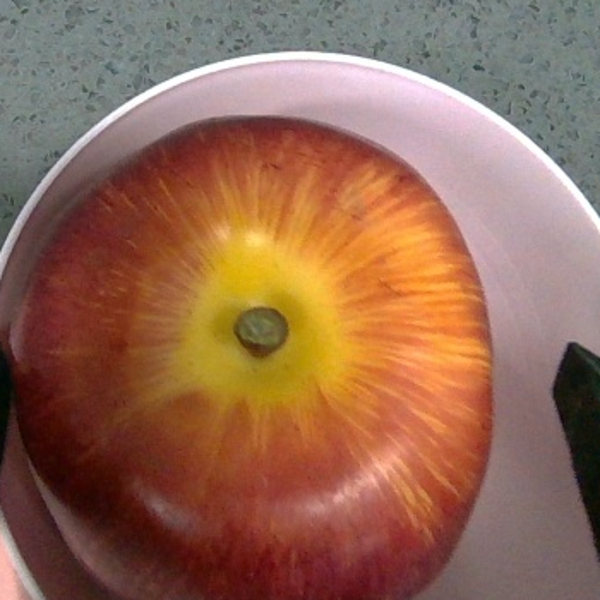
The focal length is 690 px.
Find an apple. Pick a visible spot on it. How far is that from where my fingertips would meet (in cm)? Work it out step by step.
Where the fingertips would meet: pixel (282, 367), depth ≈ 10.2 cm
Apple: pixel (251, 352), depth ≈ 8.8 cm
Ahead = object depth − fingertip depth = 8.8 − 10.2 = -1.4 cm
Right of the fingertips ≈ -0.5 cm
Down from the fingertips ≈ -0.4 cm
Straight-line distance = √(ahead² + right² + down²) = √((-1.4)² + (-0.5)² + (-0.4)²) = 1.5 cm
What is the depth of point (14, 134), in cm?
16.9
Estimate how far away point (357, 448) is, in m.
0.09
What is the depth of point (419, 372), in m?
0.09
